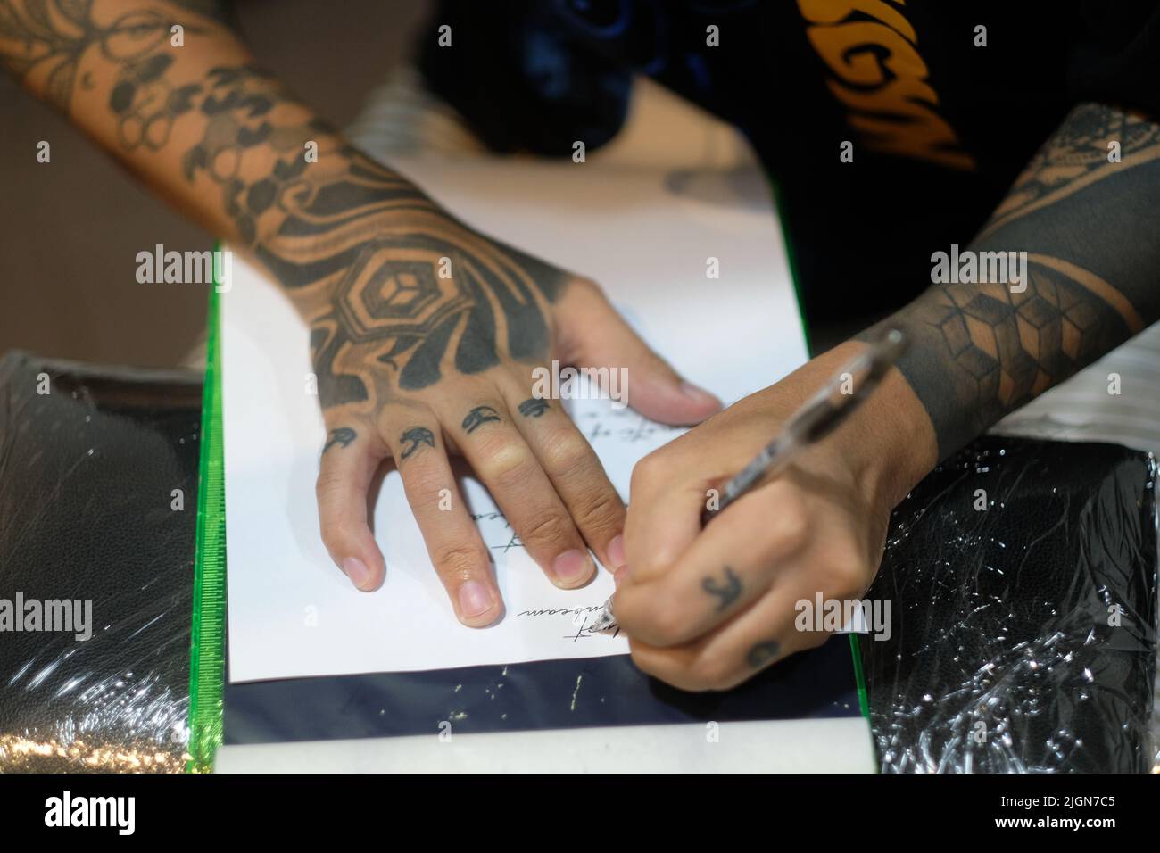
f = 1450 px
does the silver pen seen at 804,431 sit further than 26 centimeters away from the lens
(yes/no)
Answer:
yes
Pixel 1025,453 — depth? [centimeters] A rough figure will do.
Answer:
58
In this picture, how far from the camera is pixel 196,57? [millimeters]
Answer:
666
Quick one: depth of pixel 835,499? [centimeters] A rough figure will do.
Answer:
49
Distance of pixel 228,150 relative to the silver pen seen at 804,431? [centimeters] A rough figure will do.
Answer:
33
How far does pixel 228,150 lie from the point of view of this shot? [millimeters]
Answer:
655
